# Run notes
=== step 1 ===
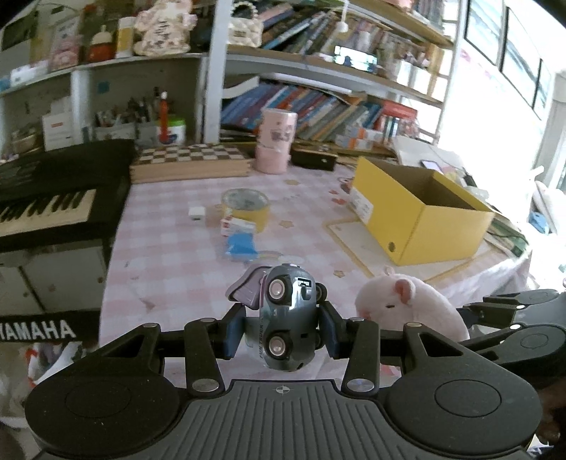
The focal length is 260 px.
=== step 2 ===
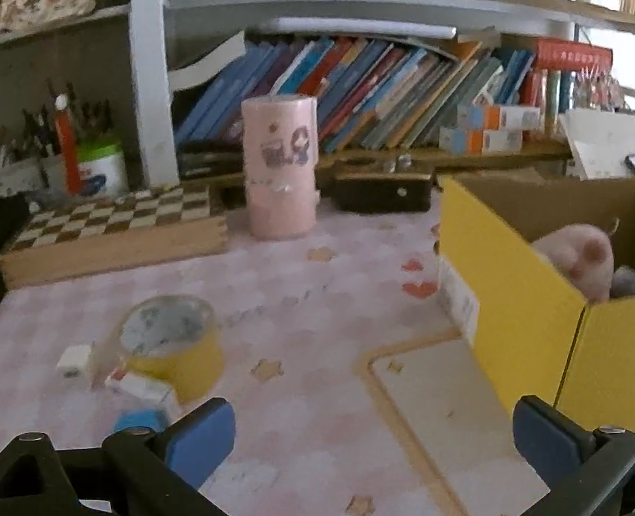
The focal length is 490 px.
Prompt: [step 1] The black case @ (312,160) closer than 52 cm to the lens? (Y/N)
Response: N.

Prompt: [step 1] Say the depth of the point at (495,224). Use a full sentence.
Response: In camera coordinates, the point at (495,224) has a depth of 59.6 cm.

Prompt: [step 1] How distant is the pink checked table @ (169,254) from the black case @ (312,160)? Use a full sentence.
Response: The estimated distance from the pink checked table @ (169,254) to the black case @ (312,160) is 51.1 cm.

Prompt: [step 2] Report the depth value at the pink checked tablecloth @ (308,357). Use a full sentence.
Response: The depth of the pink checked tablecloth @ (308,357) is 37.7 cm.

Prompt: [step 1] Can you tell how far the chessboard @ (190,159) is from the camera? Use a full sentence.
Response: The chessboard @ (190,159) sits 55.7 cm from the camera.

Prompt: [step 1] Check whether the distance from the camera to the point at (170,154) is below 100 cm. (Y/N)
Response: Y.

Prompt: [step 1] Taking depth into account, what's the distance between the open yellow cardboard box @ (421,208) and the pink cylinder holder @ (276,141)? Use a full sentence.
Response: The direct distance between the open yellow cardboard box @ (421,208) and the pink cylinder holder @ (276,141) works out to 39.5 cm.

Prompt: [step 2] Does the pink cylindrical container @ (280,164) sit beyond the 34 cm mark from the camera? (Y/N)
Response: Y.

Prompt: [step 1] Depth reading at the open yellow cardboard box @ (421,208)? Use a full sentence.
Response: The range from the camera to the open yellow cardboard box @ (421,208) is 35.3 cm.

